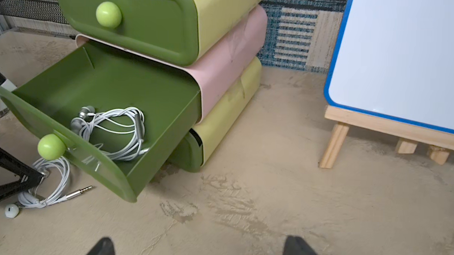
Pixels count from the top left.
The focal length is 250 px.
If this photo were printed and then turned round through a full circle, which side would the round knob at pixel column 108, row 13 be on, right or left? Format: JSON
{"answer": "left"}
If a curtain were drawn across the photo starting from the right edge, would the light-green knob at pixel column 51, row 146 be hidden before the centre is? Format: JSON
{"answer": "no"}
